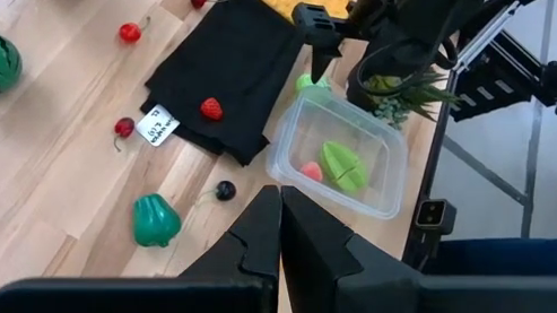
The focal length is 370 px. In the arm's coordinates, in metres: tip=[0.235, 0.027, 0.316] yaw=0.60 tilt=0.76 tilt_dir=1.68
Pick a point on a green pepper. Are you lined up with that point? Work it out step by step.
Green pepper: pixel (157, 223)
Going straight down, the gripper lands at: (143, 240)
Offset right in the picture ≈ 0.012 m
Offset up in the picture ≈ 0.017 m
Picture right, in the arm's axes = (cos(yaw), sin(yaw)) = (cos(0.60), sin(0.60)) = (0.825, 0.565)
Picture up, in the arm's axes = (-sin(yaw), cos(yaw)) = (-0.565, 0.825)
Move = offset right × picture right + offset up × picture up = 0.012 × (0.825, 0.565) + 0.017 × (-0.565, 0.825) = (0.000, 0.021) m
Goal = tip + move = (0.235, 0.027) + (0.000, 0.021) = (0.235, 0.048) m
Distance to move = √(0.000² + 0.021²) = 0.021 m
Lined up (within 0.02 m)? 0.021 ≥ 0.02, so no
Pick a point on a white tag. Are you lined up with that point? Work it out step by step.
White tag: pixel (157, 124)
Going straight down, the gripper lands at: (143, 240)
Offset right in the picture ≈ 0.009 m
Offset up in the picture ≈ 0.136 m
Picture right, in the arm's axes = (cos(yaw), sin(yaw)) = (cos(0.60), sin(0.60)) = (0.825, 0.565)
Picture up, in the arm's axes = (-sin(yaw), cos(yaw)) = (-0.565, 0.825)
Move = offset right × picture right + offset up × picture up = 0.009 × (0.825, 0.565) + 0.136 × (-0.565, 0.825) = (-0.069, 0.117) m
Goal = tip + move = (0.235, 0.027) + (-0.069, 0.117) = (0.166, 0.144) m
Distance to move = √((-0.069)² + 0.117²) = 0.136 m
Lined up (within 0.02 m)? 0.136 ≥ 0.02, so no
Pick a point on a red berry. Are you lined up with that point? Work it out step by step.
Red berry: pixel (130, 31)
Going straight down, the gripper lands at: (143, 240)
Offset right in the picture ≈ -0.035 m
Offset up in the picture ≈ 0.243 m
Picture right, in the arm's axes = (cos(yaw), sin(yaw)) = (cos(0.60), sin(0.60)) = (0.825, 0.565)
Picture up, in the arm's axes = (-sin(yaw), cos(yaw)) = (-0.565, 0.825)
Move = offset right × picture right + offset up × picture up = -0.035 × (0.825, 0.565) + 0.243 × (-0.565, 0.825) = (-0.166, 0.181) m
Goal = tip + move = (0.235, 0.027) + (-0.166, 0.181) = (0.069, 0.208) m
Distance to move = √((-0.166)² + 0.181²) = 0.246 m
Lined up (within 0.02 m)? 0.246 ≥ 0.02, so no
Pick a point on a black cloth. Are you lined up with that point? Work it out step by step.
Black cloth: pixel (231, 63)
Going straight down, the gripper lands at: (143, 240)
Offset right in the picture ≈ 0.099 m
Offset up in the picture ≈ 0.235 m
Picture right, in the arm's axes = (cos(yaw), sin(yaw)) = (cos(0.60), sin(0.60)) = (0.825, 0.565)
Picture up, in the arm's axes = (-sin(yaw), cos(yaw)) = (-0.565, 0.825)
Move = offset right × picture right + offset up × picture up = 0.099 × (0.825, 0.565) + 0.235 × (-0.565, 0.825) = (-0.051, 0.250) m
Goal = tip + move = (0.235, 0.027) + (-0.051, 0.250) = (0.184, 0.277) m
Distance to move = √((-0.051)² + 0.250²) = 0.255 m
Lined up (within 0.02 m)? 0.255 ≥ 0.02, so no
